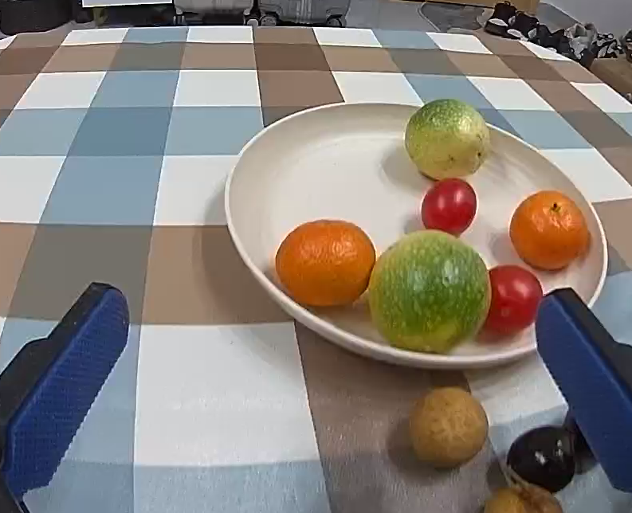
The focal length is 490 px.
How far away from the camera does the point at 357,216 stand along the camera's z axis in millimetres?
317

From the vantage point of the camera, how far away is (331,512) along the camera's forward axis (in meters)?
0.19

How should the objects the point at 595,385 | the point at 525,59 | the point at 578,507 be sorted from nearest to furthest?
the point at 595,385 → the point at 578,507 → the point at 525,59

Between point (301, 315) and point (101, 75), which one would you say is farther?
point (101, 75)

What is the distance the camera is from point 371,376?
0.24 metres

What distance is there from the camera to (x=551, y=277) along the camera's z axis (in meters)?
0.29

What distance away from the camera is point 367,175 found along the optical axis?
348mm

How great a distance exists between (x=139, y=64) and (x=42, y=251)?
0.853ft

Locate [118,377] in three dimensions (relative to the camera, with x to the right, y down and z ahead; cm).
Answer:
(-9.7, 6.4, 22.7)

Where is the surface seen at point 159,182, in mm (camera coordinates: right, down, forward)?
(-111, -49, 333)

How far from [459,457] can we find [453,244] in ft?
0.33

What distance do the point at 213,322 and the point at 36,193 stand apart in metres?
0.16

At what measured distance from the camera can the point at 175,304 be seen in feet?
0.87

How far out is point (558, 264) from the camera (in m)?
0.28

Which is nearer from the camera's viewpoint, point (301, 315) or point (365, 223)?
point (301, 315)

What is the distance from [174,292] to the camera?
27.0 cm

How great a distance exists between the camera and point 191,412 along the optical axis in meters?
0.22

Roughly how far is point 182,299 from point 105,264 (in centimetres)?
5.3

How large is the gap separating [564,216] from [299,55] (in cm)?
33.6

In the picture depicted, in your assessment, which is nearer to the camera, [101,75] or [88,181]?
[88,181]

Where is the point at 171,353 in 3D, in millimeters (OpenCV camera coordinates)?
(-73, 52, 242)

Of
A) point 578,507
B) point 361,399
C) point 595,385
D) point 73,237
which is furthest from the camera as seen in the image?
point 73,237

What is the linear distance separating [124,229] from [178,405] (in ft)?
0.42
